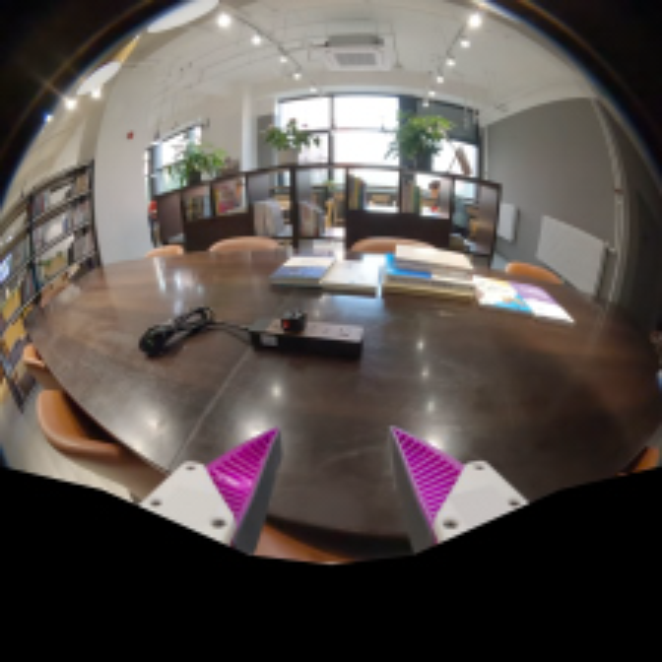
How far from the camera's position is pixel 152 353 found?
1.502ft

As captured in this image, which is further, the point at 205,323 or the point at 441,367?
the point at 205,323

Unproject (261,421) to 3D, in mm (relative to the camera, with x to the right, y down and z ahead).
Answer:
(-98, 128, 339)

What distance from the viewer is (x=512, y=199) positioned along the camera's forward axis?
3.536 meters

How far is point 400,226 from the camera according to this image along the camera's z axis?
168.9 centimetres

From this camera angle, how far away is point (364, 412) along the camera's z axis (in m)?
0.355

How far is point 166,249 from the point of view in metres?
1.362

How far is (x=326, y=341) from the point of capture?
18.04 inches

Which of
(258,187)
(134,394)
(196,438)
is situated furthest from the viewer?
(258,187)

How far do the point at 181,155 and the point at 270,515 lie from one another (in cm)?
292.7

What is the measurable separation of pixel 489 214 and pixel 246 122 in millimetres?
6142

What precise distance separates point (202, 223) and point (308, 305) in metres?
2.026

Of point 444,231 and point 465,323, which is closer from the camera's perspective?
point 465,323

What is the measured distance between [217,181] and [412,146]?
161.3 cm

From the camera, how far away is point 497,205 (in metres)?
1.456

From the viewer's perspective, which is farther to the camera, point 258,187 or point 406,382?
point 258,187

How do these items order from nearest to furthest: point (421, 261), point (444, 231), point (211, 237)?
point (421, 261)
point (444, 231)
point (211, 237)

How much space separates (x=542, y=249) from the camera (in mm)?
2742

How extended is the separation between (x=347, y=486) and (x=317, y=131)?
6887 mm

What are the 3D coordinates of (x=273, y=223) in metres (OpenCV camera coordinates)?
(-0.479, -0.882, 1.967)

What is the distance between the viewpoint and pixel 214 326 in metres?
0.556

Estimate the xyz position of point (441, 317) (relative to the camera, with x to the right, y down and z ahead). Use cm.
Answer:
(26.4, -3.0, 58.2)

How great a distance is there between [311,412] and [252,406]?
0.090 meters
